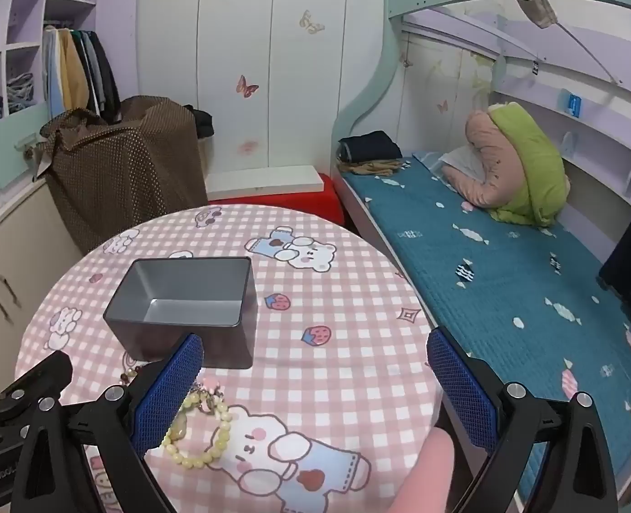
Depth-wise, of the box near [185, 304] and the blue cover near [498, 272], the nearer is the box.
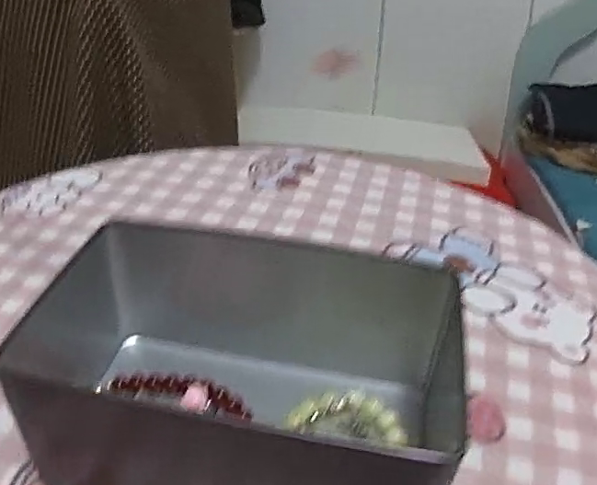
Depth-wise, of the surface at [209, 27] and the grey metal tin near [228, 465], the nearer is the grey metal tin near [228, 465].
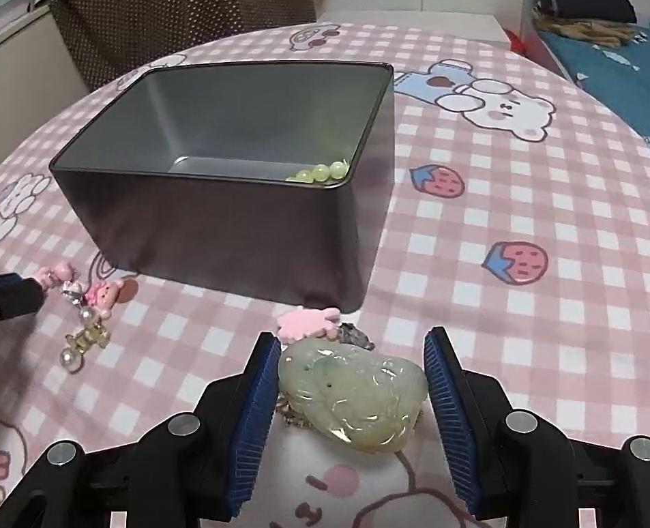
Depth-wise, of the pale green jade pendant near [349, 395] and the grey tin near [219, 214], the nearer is the pale green jade pendant.
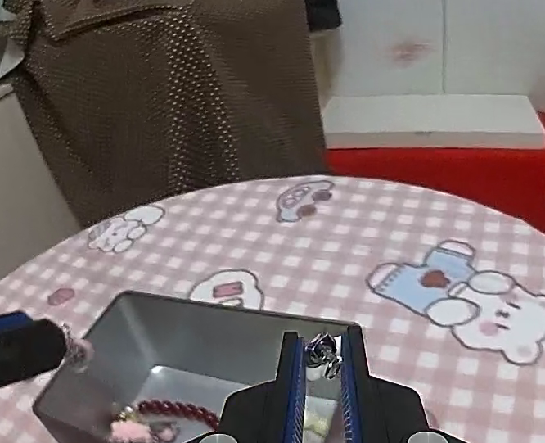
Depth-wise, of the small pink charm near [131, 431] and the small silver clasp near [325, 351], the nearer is the small silver clasp.
